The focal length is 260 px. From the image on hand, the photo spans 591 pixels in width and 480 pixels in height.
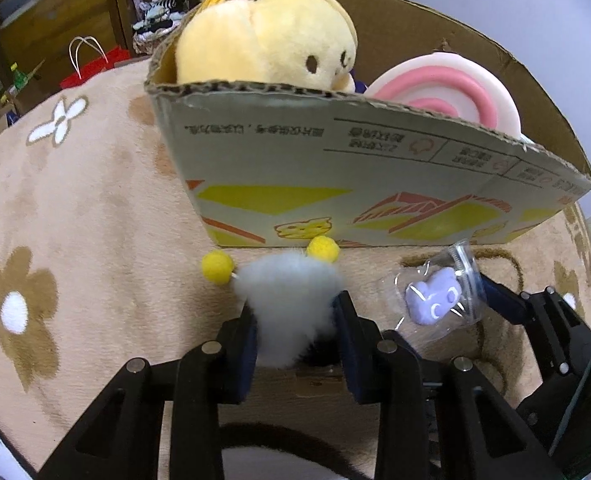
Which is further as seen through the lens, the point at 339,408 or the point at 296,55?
the point at 339,408

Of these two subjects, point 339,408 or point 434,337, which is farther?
point 434,337

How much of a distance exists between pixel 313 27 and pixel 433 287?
0.498ft

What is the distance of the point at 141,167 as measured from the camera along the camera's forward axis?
0.525 feet

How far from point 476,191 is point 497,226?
70 mm

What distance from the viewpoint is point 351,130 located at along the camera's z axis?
0.060m

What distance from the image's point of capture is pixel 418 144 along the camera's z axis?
64 mm

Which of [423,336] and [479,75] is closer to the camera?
[479,75]

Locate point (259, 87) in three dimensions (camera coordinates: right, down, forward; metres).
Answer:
(-0.008, -0.033, 0.048)

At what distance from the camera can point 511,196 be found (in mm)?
93

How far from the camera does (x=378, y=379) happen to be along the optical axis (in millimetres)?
66

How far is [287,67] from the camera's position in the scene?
0.065 metres

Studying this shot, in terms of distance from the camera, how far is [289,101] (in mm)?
51

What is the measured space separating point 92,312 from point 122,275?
0.035 m

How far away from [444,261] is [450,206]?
2.65 inches

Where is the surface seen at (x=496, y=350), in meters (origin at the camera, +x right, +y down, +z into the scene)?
(0.155, 0.088, 0.140)

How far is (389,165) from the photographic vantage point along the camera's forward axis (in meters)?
0.076

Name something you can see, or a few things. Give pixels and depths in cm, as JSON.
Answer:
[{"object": "box", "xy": [386, 194], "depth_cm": 9.4}]
